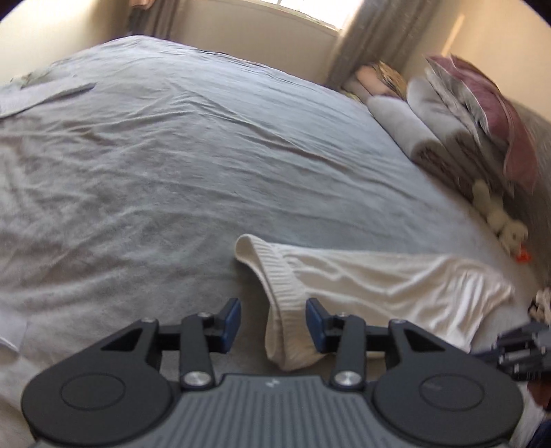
Question: Camera distance of pixel 78,158 in centimeters? No need to be exact.
Answer: 25 centimetres

Question: How far does pixel 228,402 lie from the point of view of this shot in centimeters? No need to be exact.
Answer: 5 centimetres

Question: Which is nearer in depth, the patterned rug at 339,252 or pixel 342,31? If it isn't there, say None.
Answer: None

